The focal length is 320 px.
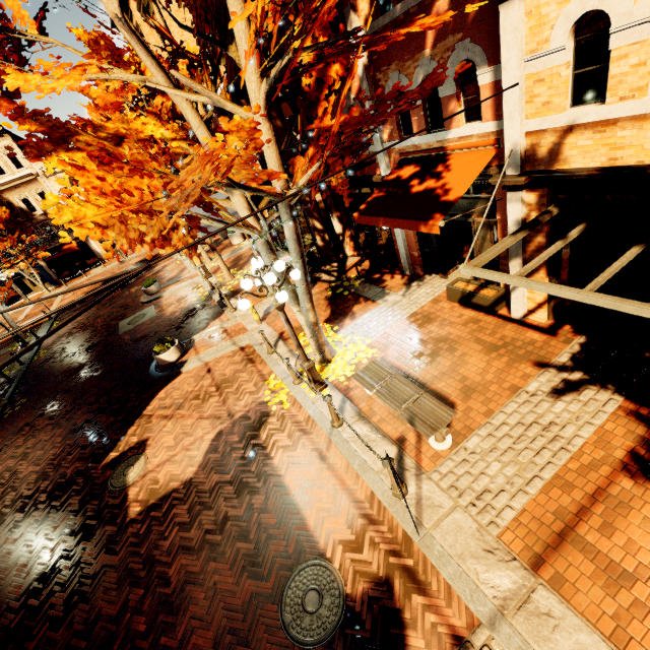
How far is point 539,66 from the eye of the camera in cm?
504

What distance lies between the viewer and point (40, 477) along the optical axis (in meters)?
9.40

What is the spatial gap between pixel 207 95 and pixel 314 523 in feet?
23.5

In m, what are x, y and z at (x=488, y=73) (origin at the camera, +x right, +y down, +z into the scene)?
(3.06, -4.72, 6.11)

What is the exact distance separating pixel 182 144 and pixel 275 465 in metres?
7.42

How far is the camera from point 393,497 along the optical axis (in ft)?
17.9

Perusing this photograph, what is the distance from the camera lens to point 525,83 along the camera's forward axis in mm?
5332

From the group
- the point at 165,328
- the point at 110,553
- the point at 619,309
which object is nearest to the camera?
the point at 619,309

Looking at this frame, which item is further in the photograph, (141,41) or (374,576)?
(141,41)

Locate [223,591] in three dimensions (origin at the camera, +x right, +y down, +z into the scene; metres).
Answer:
(-1.65, 4.36, 5.32)

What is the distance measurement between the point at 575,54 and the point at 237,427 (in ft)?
31.4

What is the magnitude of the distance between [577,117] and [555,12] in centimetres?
143

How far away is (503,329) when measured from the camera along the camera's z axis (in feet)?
25.5

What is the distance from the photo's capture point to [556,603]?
3.86 m

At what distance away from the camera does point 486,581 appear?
13.9 ft

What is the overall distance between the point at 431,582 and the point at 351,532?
1.35 meters

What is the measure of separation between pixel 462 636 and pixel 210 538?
14.5ft

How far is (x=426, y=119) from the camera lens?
7.80 m

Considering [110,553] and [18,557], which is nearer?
[110,553]

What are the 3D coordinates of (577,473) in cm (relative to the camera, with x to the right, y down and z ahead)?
(379, 223, 488)

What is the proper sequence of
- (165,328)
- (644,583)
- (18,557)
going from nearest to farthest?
(644,583) → (18,557) → (165,328)

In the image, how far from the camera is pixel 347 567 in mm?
5008

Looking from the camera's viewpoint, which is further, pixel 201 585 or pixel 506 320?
pixel 506 320
